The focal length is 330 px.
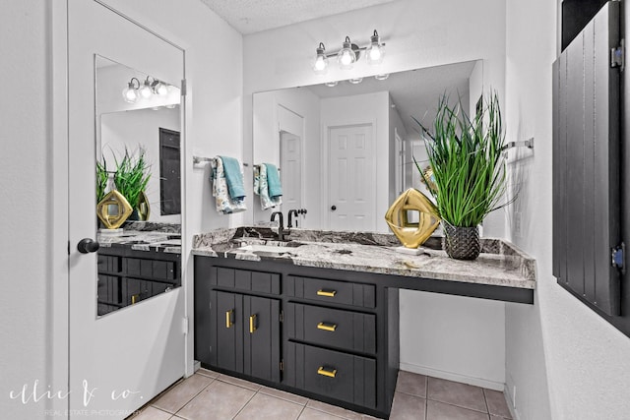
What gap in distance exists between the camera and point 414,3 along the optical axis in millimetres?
2102

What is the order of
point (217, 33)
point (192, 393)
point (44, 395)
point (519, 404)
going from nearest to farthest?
point (44, 395), point (519, 404), point (192, 393), point (217, 33)

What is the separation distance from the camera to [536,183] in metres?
1.33

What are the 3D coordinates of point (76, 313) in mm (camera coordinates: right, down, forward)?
(-1069, 463, 1463)

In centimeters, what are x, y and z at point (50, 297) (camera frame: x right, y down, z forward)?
(-111, 37, 137)

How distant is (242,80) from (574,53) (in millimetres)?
2274

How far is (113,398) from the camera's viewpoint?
1630 mm

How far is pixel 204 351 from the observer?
83.8 inches

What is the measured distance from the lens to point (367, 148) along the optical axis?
2.25 m

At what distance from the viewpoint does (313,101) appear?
7.86ft

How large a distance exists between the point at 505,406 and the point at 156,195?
231 centimetres

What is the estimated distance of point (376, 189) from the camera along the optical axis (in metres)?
2.23

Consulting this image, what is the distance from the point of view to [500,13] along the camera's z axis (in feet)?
6.31

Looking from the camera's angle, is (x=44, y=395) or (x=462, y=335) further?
(x=462, y=335)

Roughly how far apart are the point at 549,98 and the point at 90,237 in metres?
2.00

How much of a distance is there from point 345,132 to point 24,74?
170 centimetres

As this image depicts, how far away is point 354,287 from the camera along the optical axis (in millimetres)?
1691

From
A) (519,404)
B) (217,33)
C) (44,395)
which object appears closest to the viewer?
(44,395)

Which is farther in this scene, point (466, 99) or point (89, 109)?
point (466, 99)

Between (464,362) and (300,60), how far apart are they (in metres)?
2.35

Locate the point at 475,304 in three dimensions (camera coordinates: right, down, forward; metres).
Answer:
(0.99, 0.58, 2.01)

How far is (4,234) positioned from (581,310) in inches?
75.8

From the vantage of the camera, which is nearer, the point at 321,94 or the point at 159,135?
the point at 159,135
